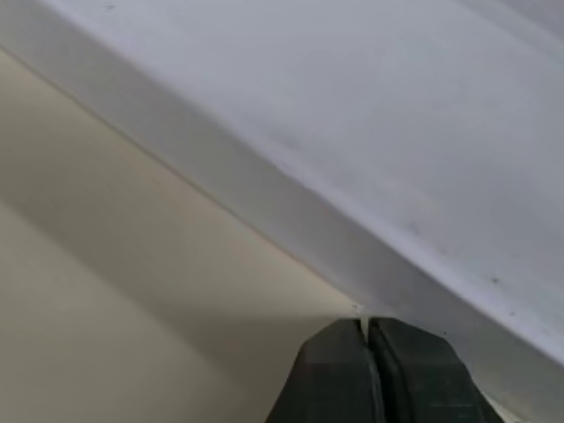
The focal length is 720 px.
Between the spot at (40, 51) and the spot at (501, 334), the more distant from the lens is the spot at (40, 51).
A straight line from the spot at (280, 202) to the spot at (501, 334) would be 35 mm long.
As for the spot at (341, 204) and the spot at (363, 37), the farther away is the spot at (363, 37).
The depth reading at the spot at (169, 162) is 112 mm.
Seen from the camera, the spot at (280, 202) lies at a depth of 103 mm.
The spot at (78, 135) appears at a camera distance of 115 mm.
